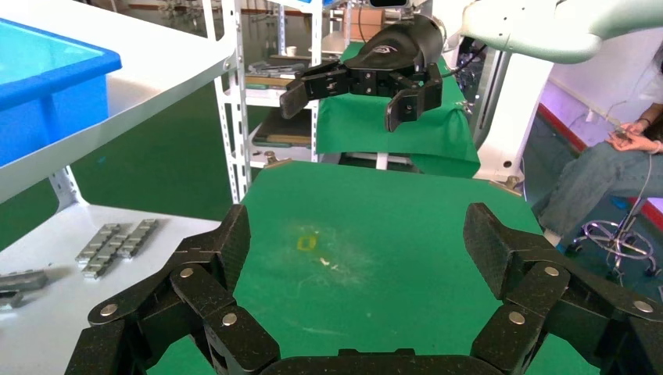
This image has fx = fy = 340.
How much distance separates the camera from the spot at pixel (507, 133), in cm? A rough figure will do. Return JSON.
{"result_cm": 183}
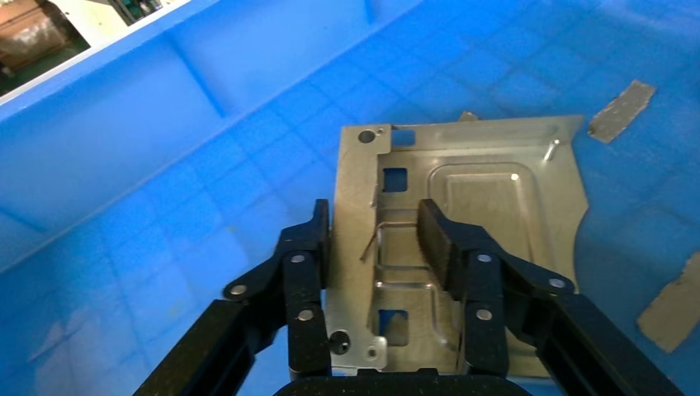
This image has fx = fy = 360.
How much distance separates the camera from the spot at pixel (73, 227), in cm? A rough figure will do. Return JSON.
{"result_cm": 29}
